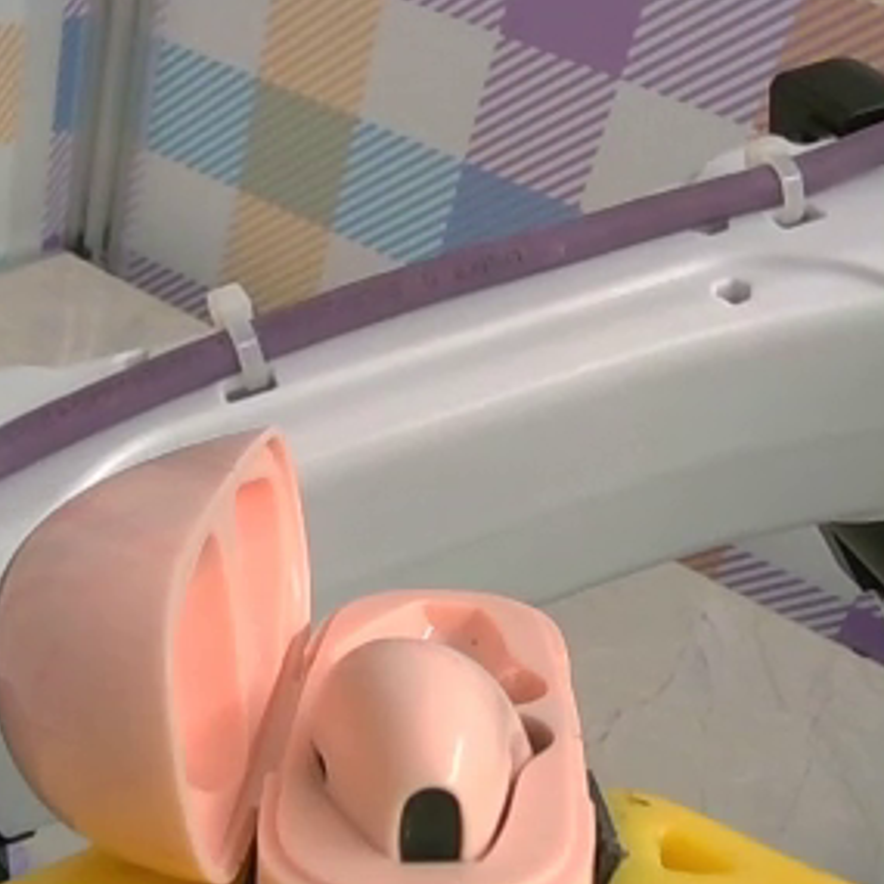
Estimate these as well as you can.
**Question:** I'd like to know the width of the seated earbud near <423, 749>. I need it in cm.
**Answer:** roughly 1.3 cm

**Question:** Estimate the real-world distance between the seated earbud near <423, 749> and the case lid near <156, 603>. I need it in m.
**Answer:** It's about 0.017 m.

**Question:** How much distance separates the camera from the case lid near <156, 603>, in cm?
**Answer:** Estimated at 6.5 cm.

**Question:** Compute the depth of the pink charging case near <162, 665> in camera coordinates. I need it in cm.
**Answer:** Maybe 6.3 cm.

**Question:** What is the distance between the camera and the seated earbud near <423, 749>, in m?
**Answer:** Its depth is about 0.067 m.

